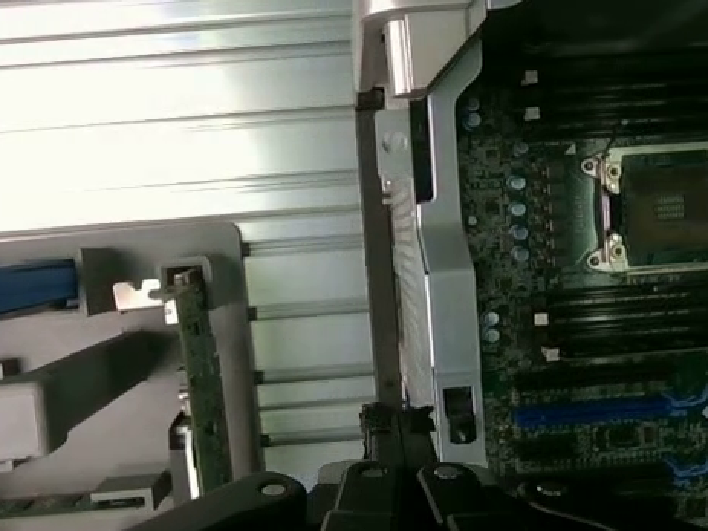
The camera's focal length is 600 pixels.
The image puts the gpu at [201, 386] at a depth of 30.5cm.
The image puts the point at [682, 436] at a depth of 36.0cm.
From the camera, the open socket at [670, 204] is more distant than the point at [383, 170] by 13.3cm.
The distance of the open socket at [670, 204] from the gpu at [201, 386] is about 28.4cm.
The range offset of the point at [503, 57] beyond the point at [172, 311] is 4.7cm.
The point at [196, 211] has a depth from the camera of 37.1cm.
